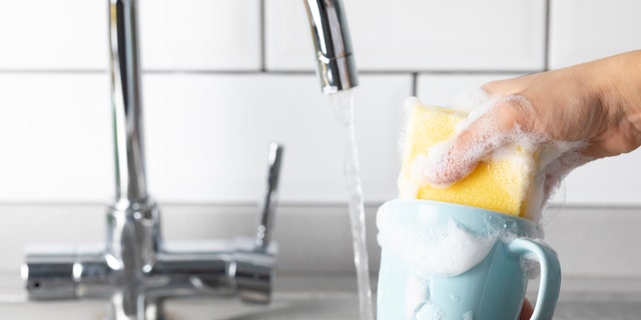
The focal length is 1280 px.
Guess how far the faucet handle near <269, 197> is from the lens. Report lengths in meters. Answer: 0.96 m
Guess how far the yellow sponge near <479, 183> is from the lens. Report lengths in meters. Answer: 0.67 m
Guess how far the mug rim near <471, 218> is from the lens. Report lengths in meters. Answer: 0.66 m
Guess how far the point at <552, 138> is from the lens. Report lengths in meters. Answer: 0.70 m
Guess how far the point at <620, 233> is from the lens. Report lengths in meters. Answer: 1.04 m
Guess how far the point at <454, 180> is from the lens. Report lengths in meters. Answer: 0.66 m
